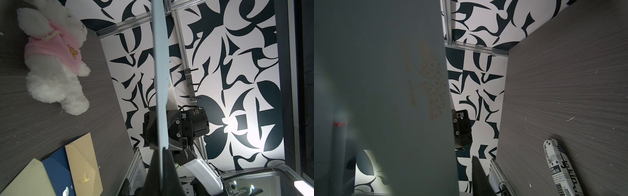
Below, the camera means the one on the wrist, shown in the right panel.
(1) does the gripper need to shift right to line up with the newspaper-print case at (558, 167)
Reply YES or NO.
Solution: YES
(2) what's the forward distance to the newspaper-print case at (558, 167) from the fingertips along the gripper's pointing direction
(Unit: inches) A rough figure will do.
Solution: 5 inches
